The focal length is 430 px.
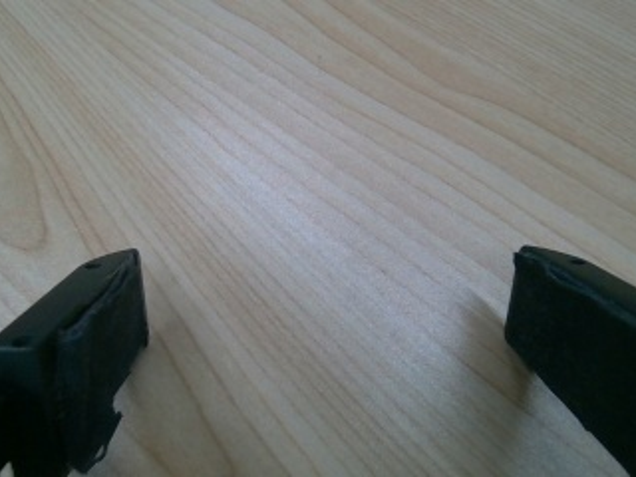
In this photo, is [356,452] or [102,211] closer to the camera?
[356,452]

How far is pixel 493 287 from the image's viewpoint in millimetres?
110

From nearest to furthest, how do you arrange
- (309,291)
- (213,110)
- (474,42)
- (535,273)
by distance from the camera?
(535,273) → (309,291) → (213,110) → (474,42)

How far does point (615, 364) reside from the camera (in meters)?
0.07

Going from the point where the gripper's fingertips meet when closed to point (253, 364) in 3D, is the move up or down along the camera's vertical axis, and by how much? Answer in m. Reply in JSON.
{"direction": "down", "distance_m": 0.022}

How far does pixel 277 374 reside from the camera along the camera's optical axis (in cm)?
9.6

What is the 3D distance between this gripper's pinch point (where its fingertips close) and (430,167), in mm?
43

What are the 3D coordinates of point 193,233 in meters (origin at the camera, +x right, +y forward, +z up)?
(-0.032, 0.111, 0.001)

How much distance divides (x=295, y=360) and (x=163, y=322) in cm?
3.2

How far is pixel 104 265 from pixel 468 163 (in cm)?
10.0

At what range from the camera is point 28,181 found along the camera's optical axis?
0.12 meters

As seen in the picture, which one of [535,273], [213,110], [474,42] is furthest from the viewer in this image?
[474,42]

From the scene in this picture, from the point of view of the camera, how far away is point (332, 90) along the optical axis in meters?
0.14

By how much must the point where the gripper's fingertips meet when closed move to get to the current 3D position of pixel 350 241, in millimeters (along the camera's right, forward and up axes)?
(8, 0, 6)

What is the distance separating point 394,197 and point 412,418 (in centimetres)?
5.6

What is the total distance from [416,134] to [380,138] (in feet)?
0.04

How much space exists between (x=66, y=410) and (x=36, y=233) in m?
0.07

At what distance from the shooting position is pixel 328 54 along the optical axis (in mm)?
146

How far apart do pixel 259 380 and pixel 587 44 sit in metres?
0.16

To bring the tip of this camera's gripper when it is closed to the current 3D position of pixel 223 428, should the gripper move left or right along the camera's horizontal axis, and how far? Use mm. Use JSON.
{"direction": "left", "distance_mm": 21}

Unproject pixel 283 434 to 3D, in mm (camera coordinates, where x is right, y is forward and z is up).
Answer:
(-7, 90, -41)

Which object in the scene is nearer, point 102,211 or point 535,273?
point 535,273

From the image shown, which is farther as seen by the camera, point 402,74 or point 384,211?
point 402,74

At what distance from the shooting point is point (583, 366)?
0.07 meters

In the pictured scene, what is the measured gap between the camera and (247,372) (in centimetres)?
9.5

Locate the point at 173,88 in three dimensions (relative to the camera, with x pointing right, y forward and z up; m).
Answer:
(-0.046, 0.135, 0.048)

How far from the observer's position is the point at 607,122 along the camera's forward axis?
13.8cm
